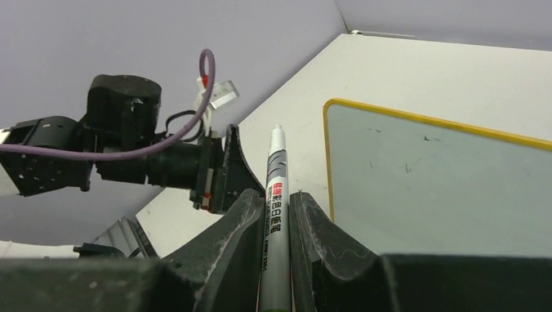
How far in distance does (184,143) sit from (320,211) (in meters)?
0.323

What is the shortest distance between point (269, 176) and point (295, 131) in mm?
589

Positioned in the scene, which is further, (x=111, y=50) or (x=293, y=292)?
(x=111, y=50)

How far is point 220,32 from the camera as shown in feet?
2.585

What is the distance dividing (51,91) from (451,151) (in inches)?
26.45

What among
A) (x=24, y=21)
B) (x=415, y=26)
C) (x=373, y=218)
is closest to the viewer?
(x=373, y=218)

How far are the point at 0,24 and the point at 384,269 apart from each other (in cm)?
75.0

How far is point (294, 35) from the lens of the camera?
0.897 m

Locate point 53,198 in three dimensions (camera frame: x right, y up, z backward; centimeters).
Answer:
(-44.6, -8.4, -71.4)

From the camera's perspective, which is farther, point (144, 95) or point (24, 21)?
point (24, 21)

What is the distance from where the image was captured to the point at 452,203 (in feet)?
1.008

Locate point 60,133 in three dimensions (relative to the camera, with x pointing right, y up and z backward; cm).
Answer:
(-21.9, 2.3, -36.3)

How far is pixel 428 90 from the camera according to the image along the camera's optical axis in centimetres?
64.4

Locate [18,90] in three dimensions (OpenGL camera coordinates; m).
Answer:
(-0.451, 0.115, -0.622)

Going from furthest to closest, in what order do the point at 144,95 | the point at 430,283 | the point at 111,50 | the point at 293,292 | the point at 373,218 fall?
the point at 111,50, the point at 373,218, the point at 144,95, the point at 293,292, the point at 430,283

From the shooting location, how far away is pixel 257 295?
0.096m

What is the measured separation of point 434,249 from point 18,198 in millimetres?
731

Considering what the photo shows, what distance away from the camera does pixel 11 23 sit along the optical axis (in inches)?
23.11

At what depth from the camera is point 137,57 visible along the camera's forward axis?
71.2 centimetres

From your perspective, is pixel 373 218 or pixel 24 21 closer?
pixel 373 218

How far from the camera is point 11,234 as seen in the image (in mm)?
695

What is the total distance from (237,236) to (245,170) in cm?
31.3

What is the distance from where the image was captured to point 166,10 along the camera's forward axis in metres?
0.713
